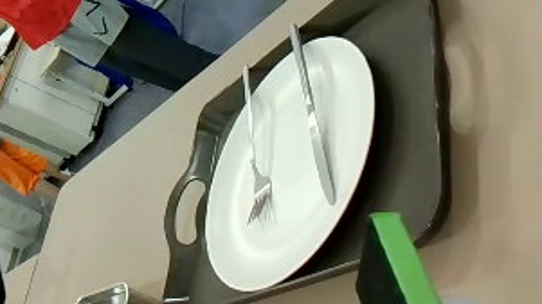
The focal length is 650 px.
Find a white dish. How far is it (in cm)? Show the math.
Position in the image: (254, 254)
Opposite edges: (235, 289), (346, 39)
Apparent size = sqrt((346 - 235)**2 + (289 - 39)**2) = 274 px
True size ~ 25.6 cm
Depth = focal length * true size / apparent size = 650 * 25.6 / 274 = 60.7 cm
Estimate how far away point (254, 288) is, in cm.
54.8
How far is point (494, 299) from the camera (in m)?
0.357
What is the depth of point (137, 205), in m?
0.958
